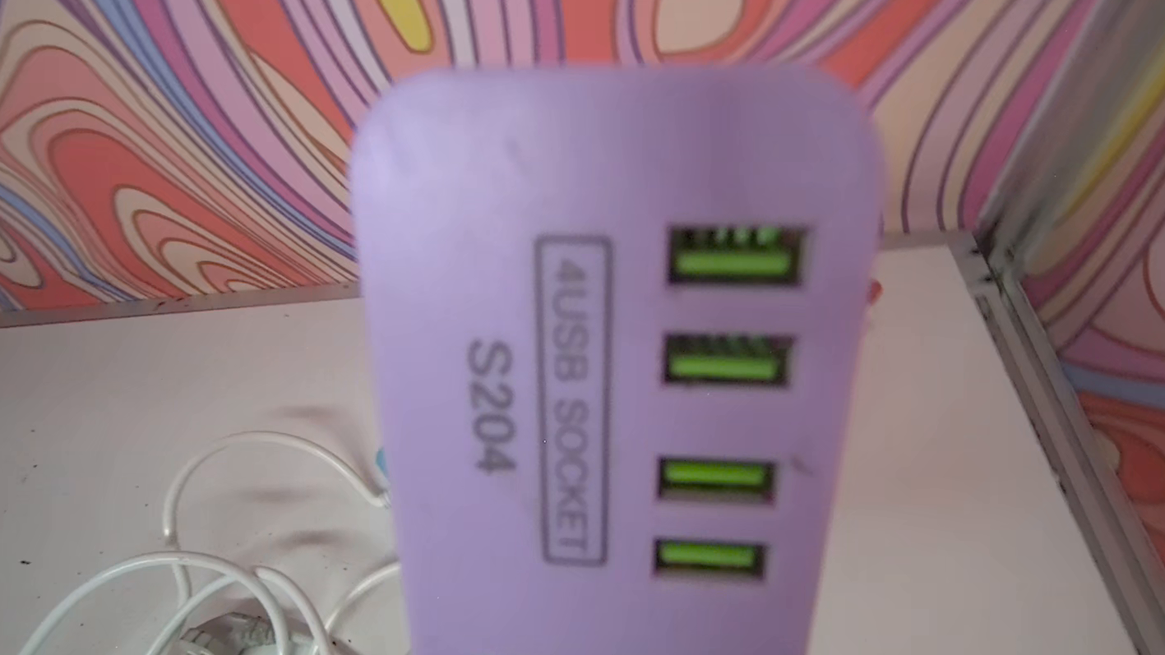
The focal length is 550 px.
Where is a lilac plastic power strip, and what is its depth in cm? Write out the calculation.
Position in the image: (618, 410)
Edge pixels: (387, 475), (835, 475)
Size in pixels = 835 − 387 = 448 px
True size ≈ 4.7 cm
Distance from the camera = focal length × true size ÷ size in pixels = 550 × 4.7 ÷ 448 = 5.8 cm
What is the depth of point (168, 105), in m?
0.439
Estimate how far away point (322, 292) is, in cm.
54.0
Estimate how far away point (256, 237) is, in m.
0.534
